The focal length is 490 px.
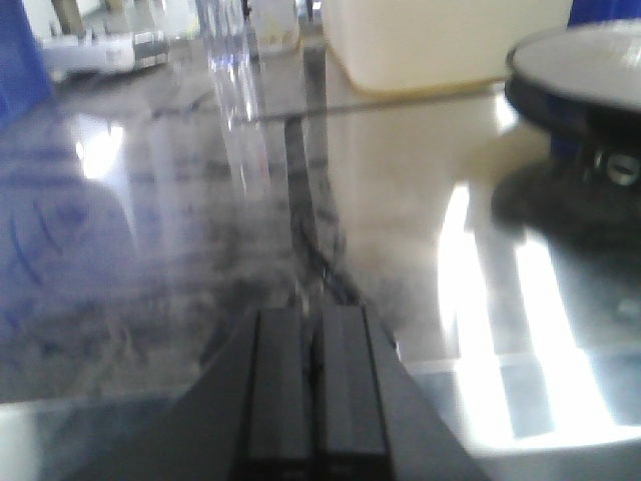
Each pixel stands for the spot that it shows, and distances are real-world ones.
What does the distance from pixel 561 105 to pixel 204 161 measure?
0.877ft

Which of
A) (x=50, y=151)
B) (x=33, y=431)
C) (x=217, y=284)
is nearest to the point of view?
(x=33, y=431)

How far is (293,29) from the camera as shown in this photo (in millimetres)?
702

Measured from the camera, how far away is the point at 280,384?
82 mm

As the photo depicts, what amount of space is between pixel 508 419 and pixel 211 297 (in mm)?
151

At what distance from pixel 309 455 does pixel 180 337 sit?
0.592 ft

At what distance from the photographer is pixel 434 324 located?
0.759 ft

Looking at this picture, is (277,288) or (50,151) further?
(50,151)

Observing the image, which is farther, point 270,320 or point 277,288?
point 277,288

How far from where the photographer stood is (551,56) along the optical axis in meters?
0.355

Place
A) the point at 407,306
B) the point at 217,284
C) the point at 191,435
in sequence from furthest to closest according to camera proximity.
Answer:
the point at 217,284, the point at 407,306, the point at 191,435

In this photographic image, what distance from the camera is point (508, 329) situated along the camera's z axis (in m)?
0.225

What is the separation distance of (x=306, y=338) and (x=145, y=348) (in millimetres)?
163

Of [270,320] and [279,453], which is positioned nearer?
[279,453]

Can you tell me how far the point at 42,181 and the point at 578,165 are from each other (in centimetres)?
40.8

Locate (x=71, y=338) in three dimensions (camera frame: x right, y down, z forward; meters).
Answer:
(-0.116, 0.058, 0.244)

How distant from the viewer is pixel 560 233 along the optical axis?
281mm

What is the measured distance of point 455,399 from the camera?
19.0cm

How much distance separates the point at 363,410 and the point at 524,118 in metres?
0.285

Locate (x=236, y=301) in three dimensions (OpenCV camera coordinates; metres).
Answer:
(-0.037, 0.043, 0.258)

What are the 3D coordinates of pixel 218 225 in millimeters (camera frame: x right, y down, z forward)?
(-59, 5, 324)

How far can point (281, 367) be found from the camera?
86 mm

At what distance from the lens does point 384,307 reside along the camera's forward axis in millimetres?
244
